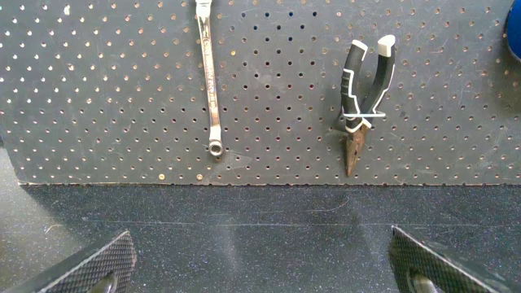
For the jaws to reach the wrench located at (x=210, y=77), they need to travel 67 mm to the left, 9 mm up and 236 mm forward.
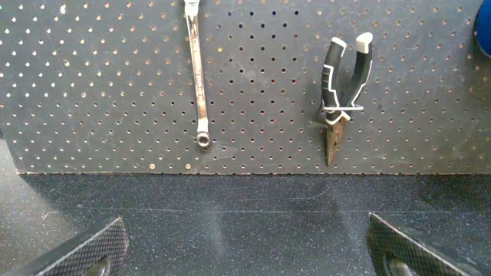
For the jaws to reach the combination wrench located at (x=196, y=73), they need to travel 69 mm to the left, 9 mm up and 236 mm forward.
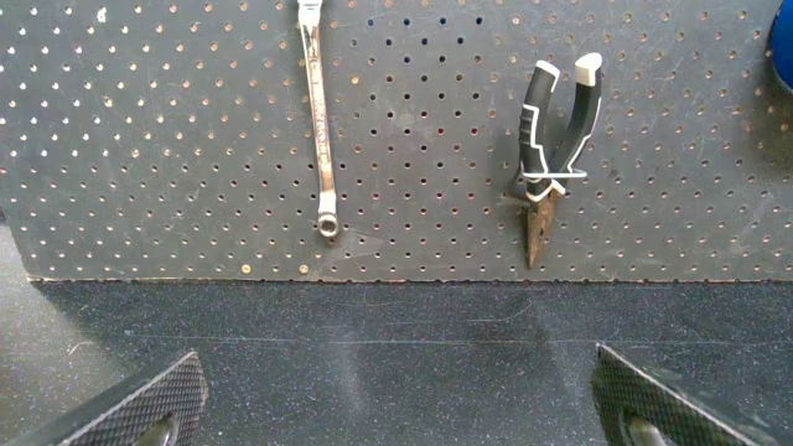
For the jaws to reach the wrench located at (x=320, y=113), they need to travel 67 mm to the left, 13 mm up and 236 mm forward.
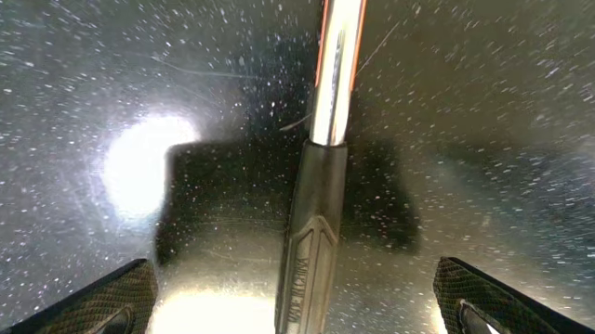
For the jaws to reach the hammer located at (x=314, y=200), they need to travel 5 mm to the right, 25 mm up and 1 mm back.
